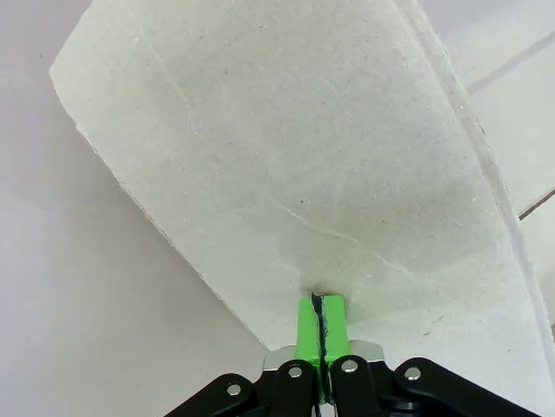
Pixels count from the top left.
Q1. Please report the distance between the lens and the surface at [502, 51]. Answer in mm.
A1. 181mm.

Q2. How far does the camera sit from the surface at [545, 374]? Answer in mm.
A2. 141mm.

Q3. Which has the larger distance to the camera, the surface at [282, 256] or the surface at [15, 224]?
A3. The surface at [15, 224].

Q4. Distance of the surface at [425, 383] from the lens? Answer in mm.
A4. 91mm.

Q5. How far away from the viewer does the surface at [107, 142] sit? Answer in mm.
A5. 145mm.

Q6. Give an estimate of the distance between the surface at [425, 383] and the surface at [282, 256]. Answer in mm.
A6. 69mm.

